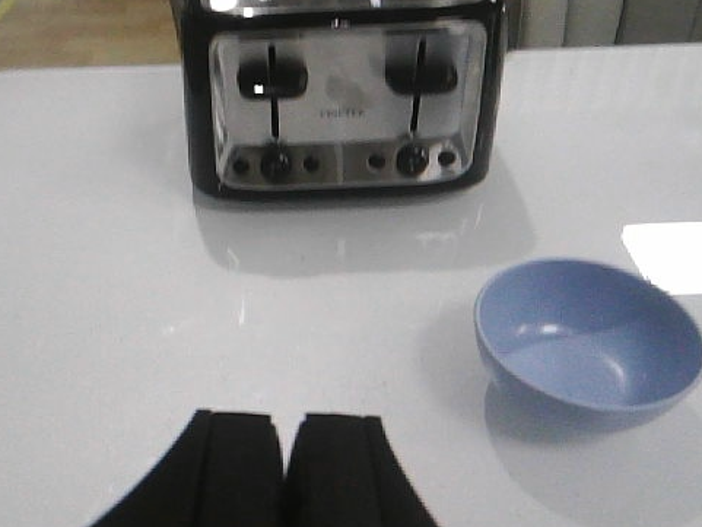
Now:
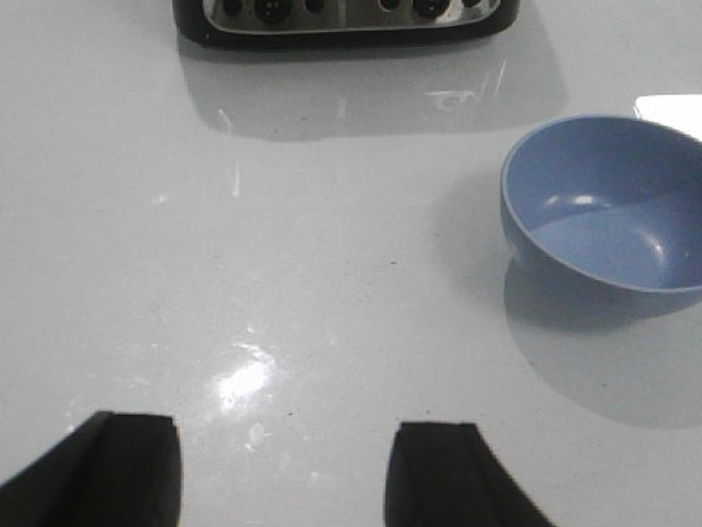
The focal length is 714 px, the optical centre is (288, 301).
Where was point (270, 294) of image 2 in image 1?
[273, 412]
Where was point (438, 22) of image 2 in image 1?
[419, 180]
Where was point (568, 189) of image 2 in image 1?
[535, 319]
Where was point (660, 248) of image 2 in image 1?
[620, 371]
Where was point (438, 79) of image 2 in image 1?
[421, 225]
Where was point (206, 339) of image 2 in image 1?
hidden
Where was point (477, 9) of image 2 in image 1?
[452, 169]
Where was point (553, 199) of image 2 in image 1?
[522, 328]
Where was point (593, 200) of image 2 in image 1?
[558, 329]
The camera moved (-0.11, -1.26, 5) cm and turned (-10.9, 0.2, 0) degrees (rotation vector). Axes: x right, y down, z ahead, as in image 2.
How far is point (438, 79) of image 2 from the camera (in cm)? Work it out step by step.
Same point in image 1: (421, 225)
Lens distortion: small
Without the rotation = (421, 225) rotated by (10.9, -0.2, 0) degrees = (424, 83)
Parallax in x = 424 - 438 = -14 px
Pixels from centre = 424 - 288 = 136 px
Depth = (focal length * move right - pixels from centre * move ahead) / parallax = (714 * (-0.11) - 136 * 5) / (-14) = (-78.54 - 680) / (-14) = -758.54 / (-14) = 54.2 cm
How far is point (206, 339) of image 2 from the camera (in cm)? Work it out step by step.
Same point in image 1: hidden, so can't triangulate
Estimated depth ~ 40.4 cm
